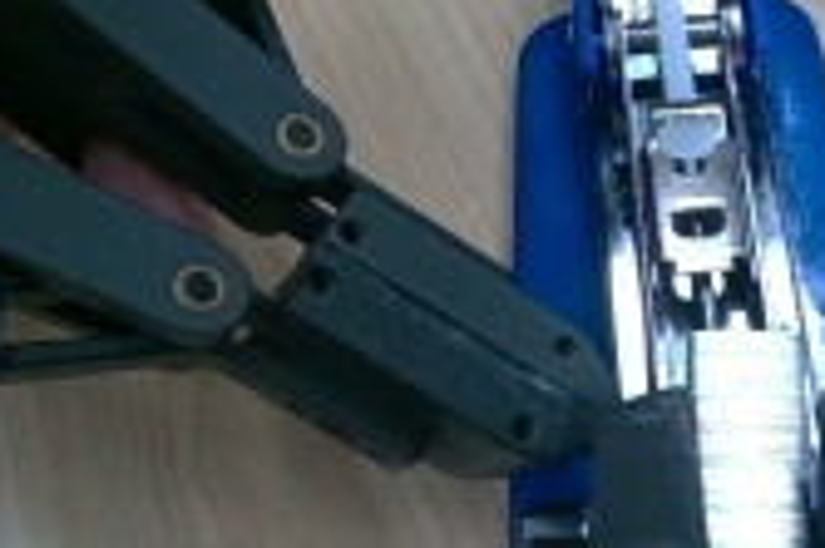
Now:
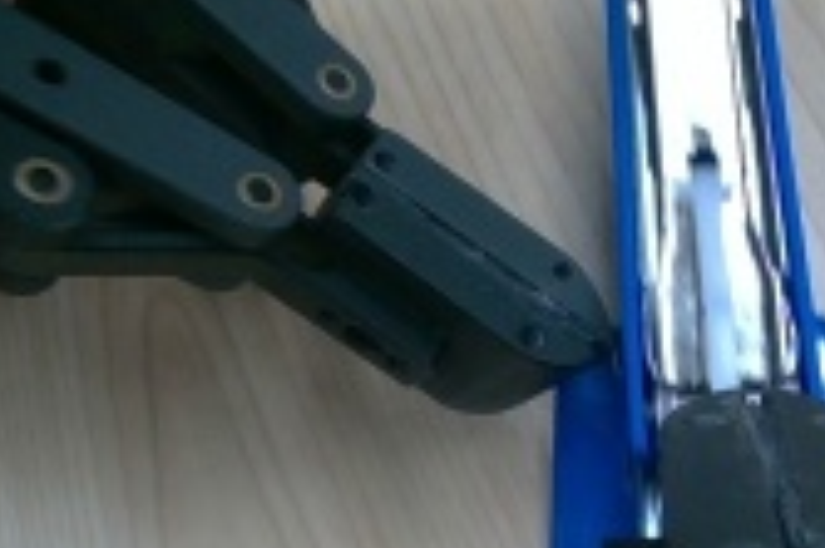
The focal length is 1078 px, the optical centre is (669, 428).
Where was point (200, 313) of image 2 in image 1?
hidden
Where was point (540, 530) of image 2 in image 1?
[505, 207]
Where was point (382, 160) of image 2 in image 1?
moved
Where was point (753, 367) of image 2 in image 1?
out of view
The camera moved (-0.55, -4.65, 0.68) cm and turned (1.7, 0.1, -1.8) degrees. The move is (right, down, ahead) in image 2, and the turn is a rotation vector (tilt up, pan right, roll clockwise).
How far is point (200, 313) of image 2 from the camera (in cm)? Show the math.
Same point in image 1: hidden, so can't triangulate
Estimated depth ≈ 18.1 cm
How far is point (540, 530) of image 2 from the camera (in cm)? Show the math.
Same point in image 1: (505, 207)
Lens distortion: small
Corrected for the turn = (505, 207) rotated by (-1.7, -0.1, 1.8) degrees = (510, 235)
Disparity in y = 235 - 530 = -295 px
Pixels from centre = 235 - 428 = -193 px
Depth = (focal length · move down - pixels from centre · move ahead) / disparity = (1078 · (-4.65) - (-193) · 0.68) / (-295) = (-5012.7 - (-131.24)) / (-295) = -4881.46 / (-295) = 16.5 cm
